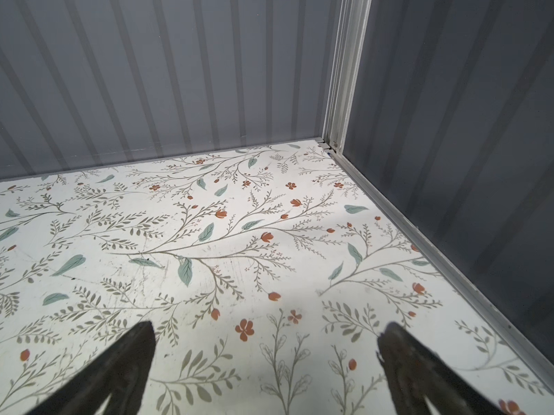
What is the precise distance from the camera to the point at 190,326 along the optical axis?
0.673ft

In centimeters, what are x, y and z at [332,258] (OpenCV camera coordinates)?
(6.1, 5.3, 26.3)

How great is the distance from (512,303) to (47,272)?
0.496 meters

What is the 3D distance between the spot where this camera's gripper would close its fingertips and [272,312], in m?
0.129

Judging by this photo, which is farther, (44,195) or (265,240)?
(44,195)

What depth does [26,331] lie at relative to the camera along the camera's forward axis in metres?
0.197

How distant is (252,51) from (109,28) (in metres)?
0.216

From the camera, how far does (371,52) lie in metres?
0.390

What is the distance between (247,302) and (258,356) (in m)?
0.045

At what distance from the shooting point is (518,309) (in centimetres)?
25.6

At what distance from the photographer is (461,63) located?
0.260m

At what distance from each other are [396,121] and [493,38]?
140 mm

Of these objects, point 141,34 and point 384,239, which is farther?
point 141,34

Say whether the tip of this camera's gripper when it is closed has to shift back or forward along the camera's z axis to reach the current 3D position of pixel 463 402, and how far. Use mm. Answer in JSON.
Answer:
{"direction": "back", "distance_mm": 34}

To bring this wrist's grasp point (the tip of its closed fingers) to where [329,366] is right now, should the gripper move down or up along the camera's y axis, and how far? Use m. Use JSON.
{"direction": "down", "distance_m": 0.068}

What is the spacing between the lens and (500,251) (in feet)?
0.855

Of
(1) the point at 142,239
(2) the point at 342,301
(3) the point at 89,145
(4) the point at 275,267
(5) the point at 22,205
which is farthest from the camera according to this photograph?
(3) the point at 89,145

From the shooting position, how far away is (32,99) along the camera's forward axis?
34.7 centimetres

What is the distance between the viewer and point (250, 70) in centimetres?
41.4

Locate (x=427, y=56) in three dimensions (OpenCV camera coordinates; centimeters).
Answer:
(18.8, -17.8, 29.6)

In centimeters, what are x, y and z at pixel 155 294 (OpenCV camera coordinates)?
(-12.0, 8.0, 22.7)

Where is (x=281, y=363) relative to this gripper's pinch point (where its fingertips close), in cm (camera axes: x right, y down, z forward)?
(0.8, 6.7, 9.2)

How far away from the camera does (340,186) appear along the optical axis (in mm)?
365

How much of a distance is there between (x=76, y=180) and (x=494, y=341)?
0.555 meters

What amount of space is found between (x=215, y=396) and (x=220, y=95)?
0.416 meters

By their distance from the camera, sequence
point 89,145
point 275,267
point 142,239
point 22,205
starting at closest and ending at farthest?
1. point 275,267
2. point 142,239
3. point 22,205
4. point 89,145

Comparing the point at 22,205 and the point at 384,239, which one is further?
the point at 22,205
